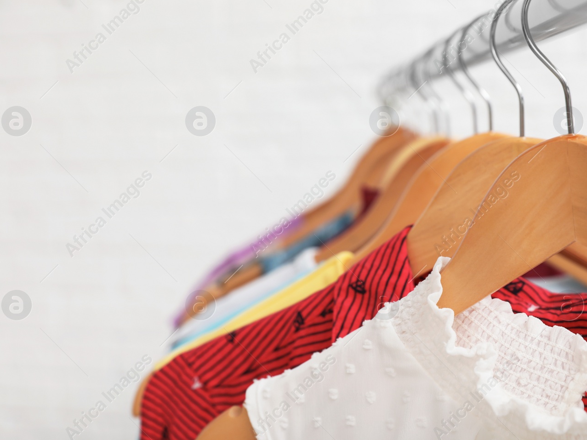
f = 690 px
| the blue garment located at (232,314) camera depth | 65.9 cm. |
